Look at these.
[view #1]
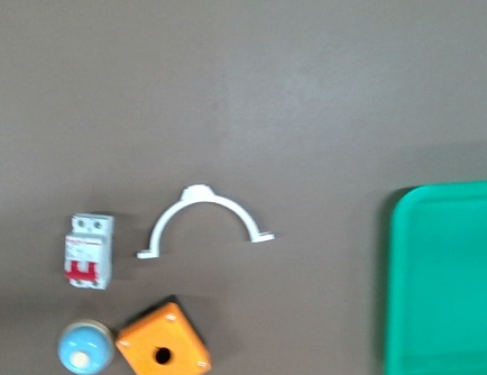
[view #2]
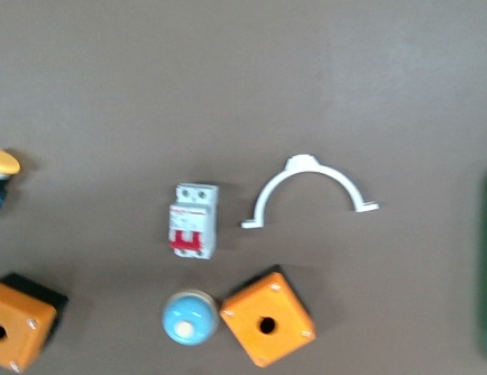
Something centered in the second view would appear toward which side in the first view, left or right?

left

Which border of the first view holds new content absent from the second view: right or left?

right

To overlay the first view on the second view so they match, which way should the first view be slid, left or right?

right

